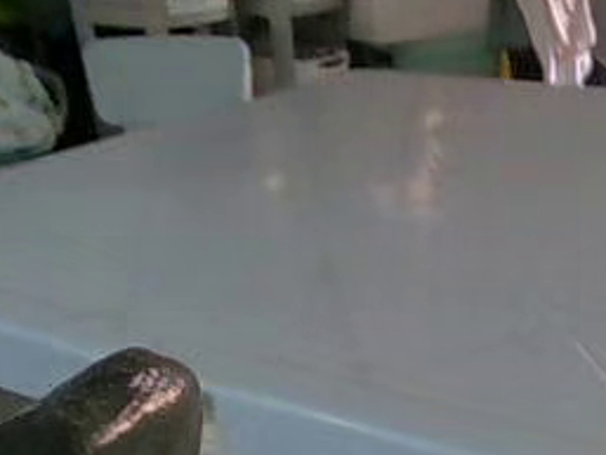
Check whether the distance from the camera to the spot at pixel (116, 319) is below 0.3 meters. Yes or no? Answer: No.
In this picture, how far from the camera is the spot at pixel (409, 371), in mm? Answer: Depth: 432 millimeters.
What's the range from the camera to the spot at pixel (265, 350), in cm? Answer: The depth is 46.2 centimeters.
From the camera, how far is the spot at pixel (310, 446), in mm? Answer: It's 410 millimeters away.
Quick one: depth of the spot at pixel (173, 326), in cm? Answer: Approximately 49.6 centimeters.
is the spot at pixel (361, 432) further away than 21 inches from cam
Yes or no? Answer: No.
